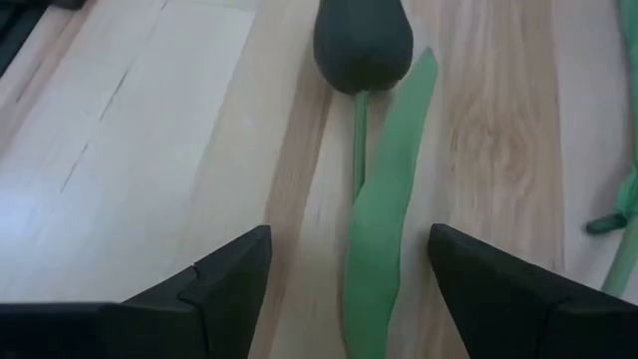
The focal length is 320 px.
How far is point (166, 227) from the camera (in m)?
0.11
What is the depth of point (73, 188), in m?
0.12
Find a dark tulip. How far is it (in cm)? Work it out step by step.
Location: (364, 45)
Endpoints: (313, 47), (413, 47)
Span in pixels = 413 - 313 = 100 px
Real span ≈ 3.5 cm
Depth = focal length * real span / span in pixels = 320 * 3.5 / 100 = 11.2 cm
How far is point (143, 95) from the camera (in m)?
0.13
